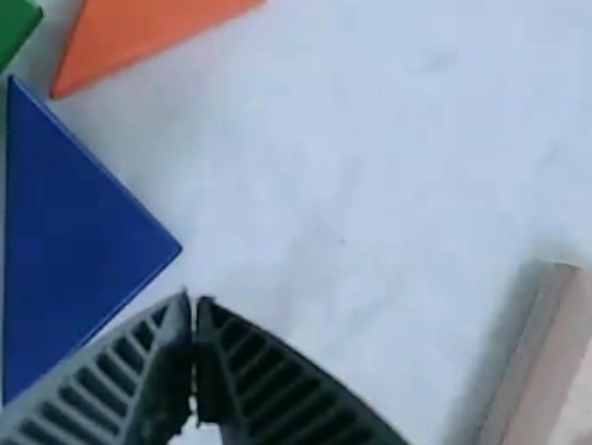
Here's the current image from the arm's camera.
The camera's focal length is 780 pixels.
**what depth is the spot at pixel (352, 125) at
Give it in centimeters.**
17.1 centimetres

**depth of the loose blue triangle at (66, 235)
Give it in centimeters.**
14.9 centimetres

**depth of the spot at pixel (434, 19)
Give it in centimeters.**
17.5 centimetres

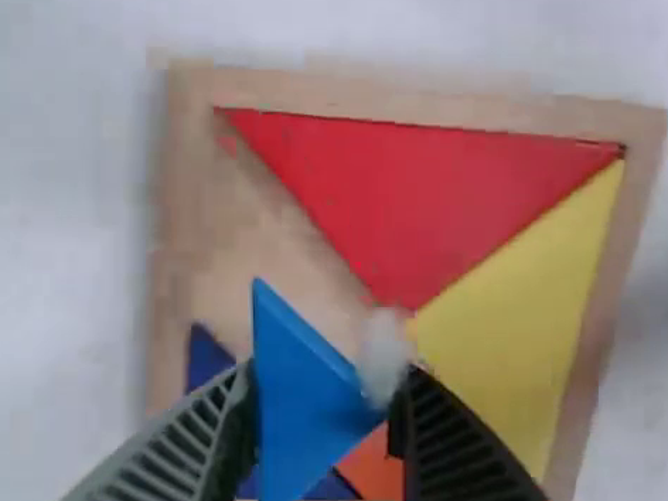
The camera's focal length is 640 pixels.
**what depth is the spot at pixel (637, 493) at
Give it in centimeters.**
19.5 centimetres

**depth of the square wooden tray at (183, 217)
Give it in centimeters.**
15.9 centimetres

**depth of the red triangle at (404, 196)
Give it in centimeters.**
16.0 centimetres

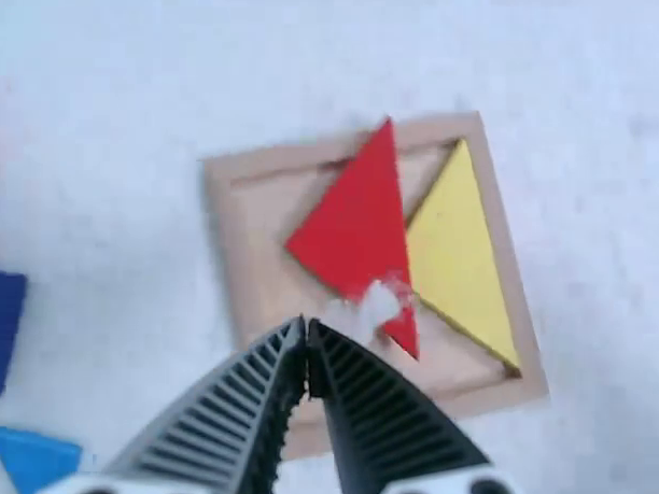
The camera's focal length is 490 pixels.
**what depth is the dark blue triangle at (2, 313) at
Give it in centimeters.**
18.8 centimetres

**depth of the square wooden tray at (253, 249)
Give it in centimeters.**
20.7 centimetres

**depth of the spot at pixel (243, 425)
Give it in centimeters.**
9.0 centimetres

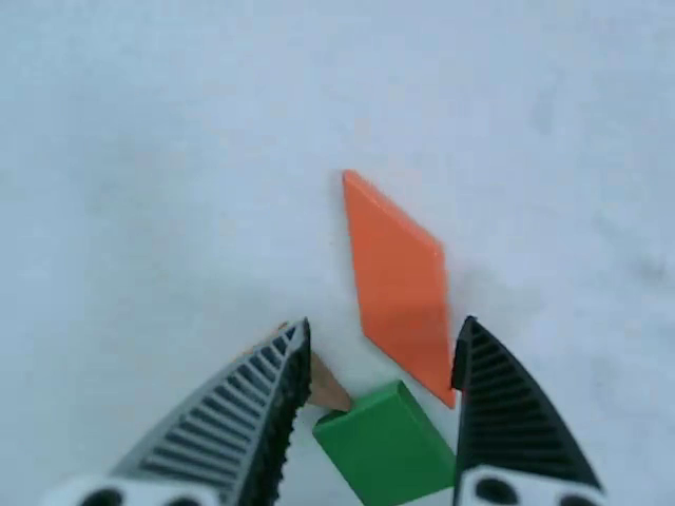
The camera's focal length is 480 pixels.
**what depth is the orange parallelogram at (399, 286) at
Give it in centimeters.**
13.2 centimetres

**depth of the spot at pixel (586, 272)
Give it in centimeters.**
12.6 centimetres

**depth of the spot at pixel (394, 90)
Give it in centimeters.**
12.9 centimetres

